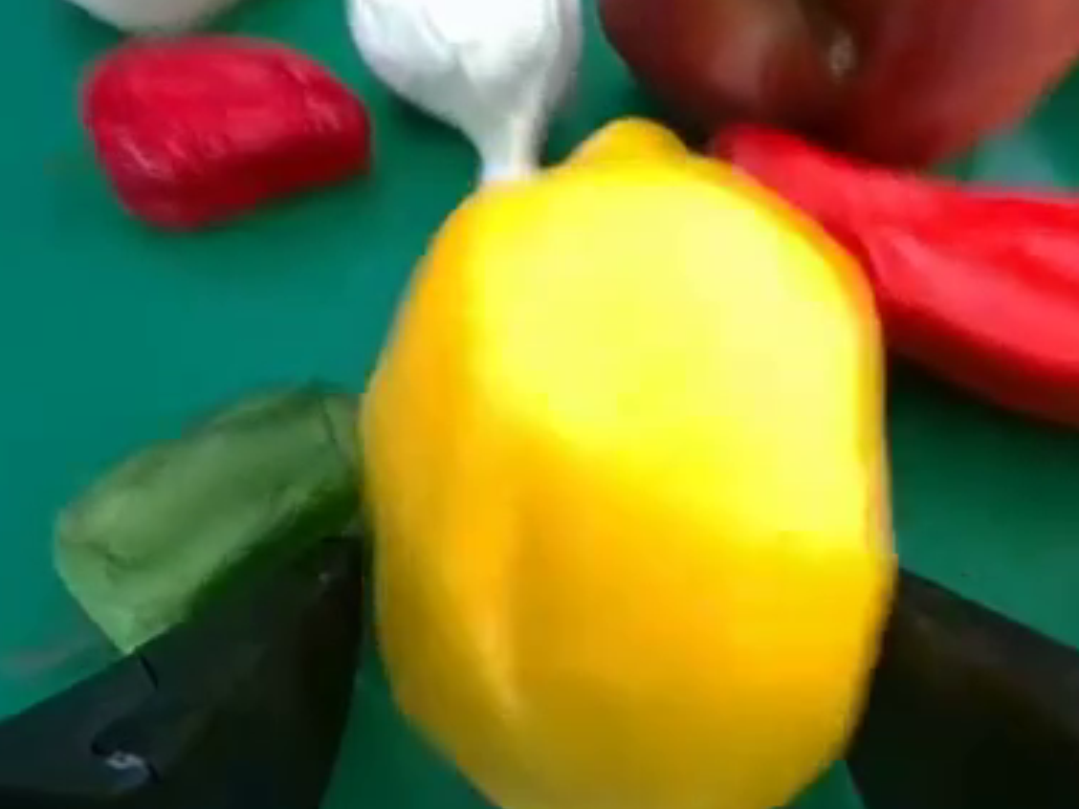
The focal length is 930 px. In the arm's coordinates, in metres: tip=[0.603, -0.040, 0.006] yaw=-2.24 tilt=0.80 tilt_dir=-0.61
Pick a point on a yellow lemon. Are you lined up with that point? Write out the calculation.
Yellow lemon: pixel (624, 474)
Going straight down, the gripper lands at: (596, 577)
Error right in the image: about 0.002 m
Error up in the image: about -0.001 m
Image right, in the arm's axes = (cos(yaw), sin(yaw)) = (cos(-2.24), sin(-2.24)) = (-0.620, -0.784)
Image up, in the arm's axes = (-sin(yaw), cos(yaw)) = (0.784, -0.620)
Move = error right * image right + error up * image up = 0.002 * (-0.620, -0.784) + (-0.001) * (0.784, -0.620) = (-0.002, -0.001) m
Target = tip + move = (0.603, -0.040) + (-0.002, -0.001) = (0.601, -0.041) m
Length of the move = sqrt((-0.002)^2 + (-0.001)^2) = 0.002 m
Lined up (within 0.02 m)? 0.002 < 0.02, so yes
